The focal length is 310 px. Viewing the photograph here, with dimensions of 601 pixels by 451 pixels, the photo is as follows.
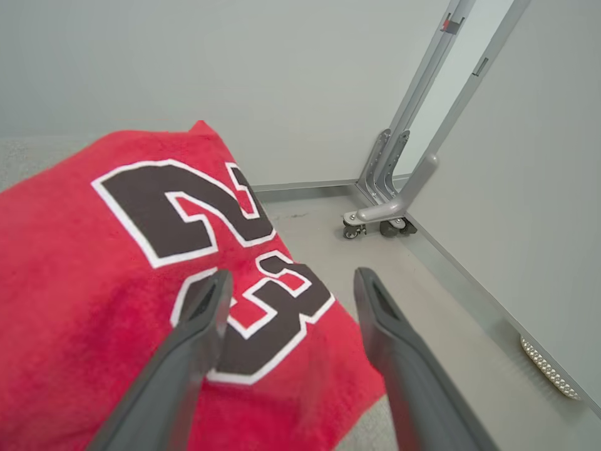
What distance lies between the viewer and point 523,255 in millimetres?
607

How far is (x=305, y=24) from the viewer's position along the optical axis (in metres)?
0.588

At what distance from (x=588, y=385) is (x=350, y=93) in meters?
0.742

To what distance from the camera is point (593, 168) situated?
1.663 ft

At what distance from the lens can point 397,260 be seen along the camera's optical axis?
2.557 ft

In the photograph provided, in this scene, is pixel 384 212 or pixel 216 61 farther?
pixel 384 212

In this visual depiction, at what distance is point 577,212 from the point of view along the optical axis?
1.738ft

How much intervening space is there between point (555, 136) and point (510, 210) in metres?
0.145

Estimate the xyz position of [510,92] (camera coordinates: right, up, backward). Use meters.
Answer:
(0.384, 0.243, -0.592)

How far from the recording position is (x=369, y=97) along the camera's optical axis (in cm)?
75.2

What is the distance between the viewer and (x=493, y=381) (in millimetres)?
590

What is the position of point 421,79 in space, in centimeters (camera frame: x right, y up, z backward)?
(28.4, 34.3, -76.5)

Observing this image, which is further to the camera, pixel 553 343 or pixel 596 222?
pixel 553 343

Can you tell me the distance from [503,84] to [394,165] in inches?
13.49

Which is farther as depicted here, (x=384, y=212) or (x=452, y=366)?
(x=384, y=212)

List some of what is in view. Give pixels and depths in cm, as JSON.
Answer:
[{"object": "grey floor", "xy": [452, 313], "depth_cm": 69.4}, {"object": "beaded strip", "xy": [549, 374], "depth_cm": 61.7}]

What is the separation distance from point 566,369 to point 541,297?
0.142 meters

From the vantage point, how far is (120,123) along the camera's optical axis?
0.548 meters
